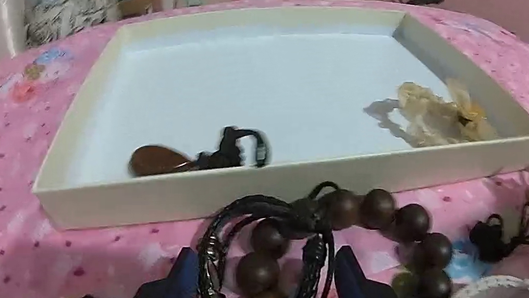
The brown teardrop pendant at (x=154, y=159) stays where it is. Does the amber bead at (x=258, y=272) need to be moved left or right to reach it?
left
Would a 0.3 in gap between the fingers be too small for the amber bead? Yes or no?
yes
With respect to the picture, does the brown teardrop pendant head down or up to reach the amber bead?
down
